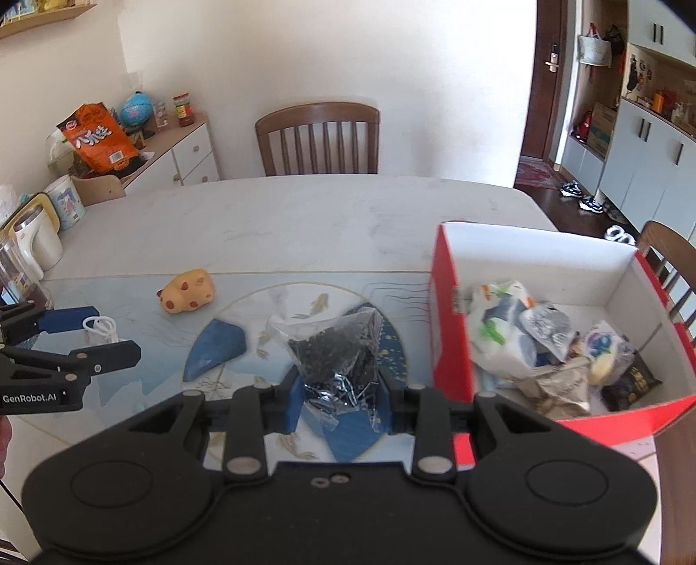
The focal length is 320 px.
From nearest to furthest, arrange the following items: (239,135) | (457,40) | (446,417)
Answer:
(446,417) → (457,40) → (239,135)

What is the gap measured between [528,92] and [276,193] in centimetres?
107.9

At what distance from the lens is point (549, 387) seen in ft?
0.797

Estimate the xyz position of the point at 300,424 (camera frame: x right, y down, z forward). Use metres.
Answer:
(-0.038, 0.118, 0.285)

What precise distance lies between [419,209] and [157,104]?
3.927 ft

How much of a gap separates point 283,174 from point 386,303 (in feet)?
3.164

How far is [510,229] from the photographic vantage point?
0.301m

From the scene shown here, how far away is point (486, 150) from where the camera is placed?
1.125 metres

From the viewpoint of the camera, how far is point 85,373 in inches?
5.54

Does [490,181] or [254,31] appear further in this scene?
[490,181]

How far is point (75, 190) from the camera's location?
0.618 m

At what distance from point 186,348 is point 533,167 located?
302.9 centimetres

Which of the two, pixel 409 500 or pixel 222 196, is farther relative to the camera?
pixel 222 196

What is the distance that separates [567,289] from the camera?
34.0cm

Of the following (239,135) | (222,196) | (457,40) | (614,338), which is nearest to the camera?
(614,338)

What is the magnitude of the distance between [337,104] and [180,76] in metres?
0.655

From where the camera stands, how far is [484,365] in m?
0.281

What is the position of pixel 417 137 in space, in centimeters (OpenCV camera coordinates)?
(30.0, -62.3, 113.1)

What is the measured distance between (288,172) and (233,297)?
91.0 centimetres

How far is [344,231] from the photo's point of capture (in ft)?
1.611

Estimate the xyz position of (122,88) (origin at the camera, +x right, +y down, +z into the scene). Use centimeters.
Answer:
(-90.8, -87.2, 90.5)

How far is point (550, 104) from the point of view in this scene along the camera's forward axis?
6.878ft

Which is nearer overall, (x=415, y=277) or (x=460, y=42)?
(x=415, y=277)
